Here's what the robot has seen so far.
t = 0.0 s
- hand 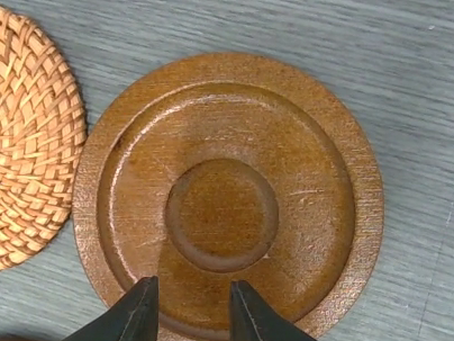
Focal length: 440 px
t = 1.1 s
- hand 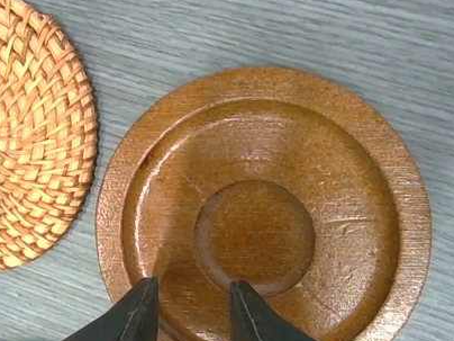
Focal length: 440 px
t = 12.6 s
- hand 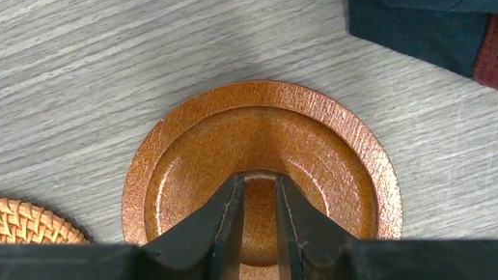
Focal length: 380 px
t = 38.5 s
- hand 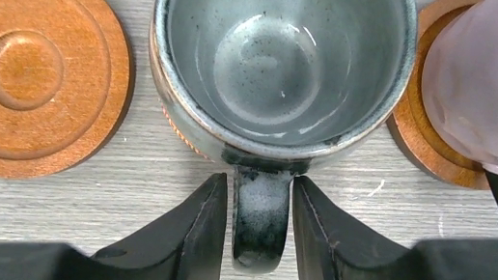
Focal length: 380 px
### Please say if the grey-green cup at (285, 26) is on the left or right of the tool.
right

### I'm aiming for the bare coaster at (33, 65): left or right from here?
left

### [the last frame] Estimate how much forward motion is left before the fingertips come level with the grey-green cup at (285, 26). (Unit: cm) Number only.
5.2

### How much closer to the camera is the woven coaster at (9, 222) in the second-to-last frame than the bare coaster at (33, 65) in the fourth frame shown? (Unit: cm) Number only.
3.5

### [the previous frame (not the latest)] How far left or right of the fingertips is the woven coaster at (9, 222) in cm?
left: 10.6

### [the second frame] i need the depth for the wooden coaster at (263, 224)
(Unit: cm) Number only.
14.7

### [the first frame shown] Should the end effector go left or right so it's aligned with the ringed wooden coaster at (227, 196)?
right

